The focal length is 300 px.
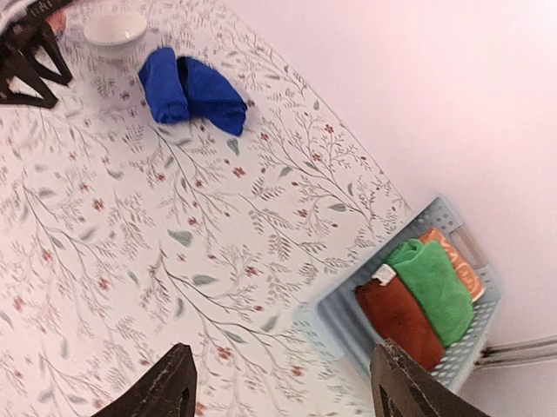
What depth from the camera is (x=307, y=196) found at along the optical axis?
1.421ft

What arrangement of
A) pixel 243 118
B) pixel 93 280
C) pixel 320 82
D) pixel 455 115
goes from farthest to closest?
pixel 320 82 > pixel 243 118 > pixel 455 115 > pixel 93 280

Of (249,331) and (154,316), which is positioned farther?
(249,331)

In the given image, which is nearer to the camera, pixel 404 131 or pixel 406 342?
pixel 406 342

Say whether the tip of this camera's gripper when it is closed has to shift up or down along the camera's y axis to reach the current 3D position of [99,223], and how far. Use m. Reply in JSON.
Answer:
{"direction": "up", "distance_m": 0.031}

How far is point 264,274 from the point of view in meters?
0.364

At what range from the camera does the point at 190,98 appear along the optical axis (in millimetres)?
399

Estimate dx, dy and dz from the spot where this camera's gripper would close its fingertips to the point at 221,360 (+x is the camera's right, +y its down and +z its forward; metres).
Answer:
(-0.068, 0.123, 0.211)

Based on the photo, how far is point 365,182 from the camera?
48.1cm

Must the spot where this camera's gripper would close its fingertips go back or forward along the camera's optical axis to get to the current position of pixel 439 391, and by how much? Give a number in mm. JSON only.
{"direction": "back", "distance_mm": 36}

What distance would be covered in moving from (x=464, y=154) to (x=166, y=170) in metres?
0.421

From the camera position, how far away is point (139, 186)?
0.363m

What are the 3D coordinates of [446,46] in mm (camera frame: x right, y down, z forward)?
(221, -212, 310)

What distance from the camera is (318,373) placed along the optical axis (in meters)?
0.327

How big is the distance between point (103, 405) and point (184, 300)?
165mm

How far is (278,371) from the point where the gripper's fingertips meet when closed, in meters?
0.265

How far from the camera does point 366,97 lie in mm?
459

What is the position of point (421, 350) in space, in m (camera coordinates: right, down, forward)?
(0.178, 0.181, 0.314)

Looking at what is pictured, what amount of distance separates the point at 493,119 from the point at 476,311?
29.2 cm

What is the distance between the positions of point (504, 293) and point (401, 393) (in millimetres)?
476

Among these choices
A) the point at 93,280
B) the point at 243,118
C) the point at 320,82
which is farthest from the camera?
the point at 320,82

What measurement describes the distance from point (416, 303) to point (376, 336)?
0.241ft

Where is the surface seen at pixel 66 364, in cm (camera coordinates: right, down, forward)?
(-24.2, 17.9, 24.3)

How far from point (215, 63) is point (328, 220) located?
0.354 m

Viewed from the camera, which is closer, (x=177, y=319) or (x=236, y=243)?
(x=177, y=319)

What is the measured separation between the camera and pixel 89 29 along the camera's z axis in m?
0.386

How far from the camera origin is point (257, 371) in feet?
1.014
